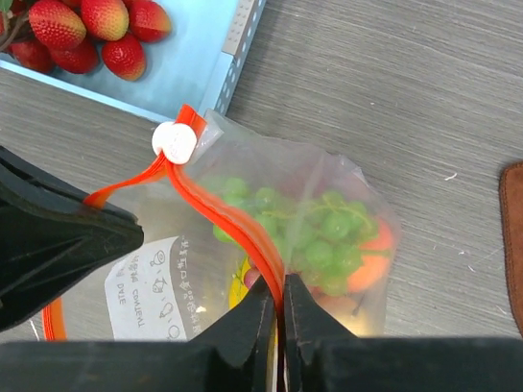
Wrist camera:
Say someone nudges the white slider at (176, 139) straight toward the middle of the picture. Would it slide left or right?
right
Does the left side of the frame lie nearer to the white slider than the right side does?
yes
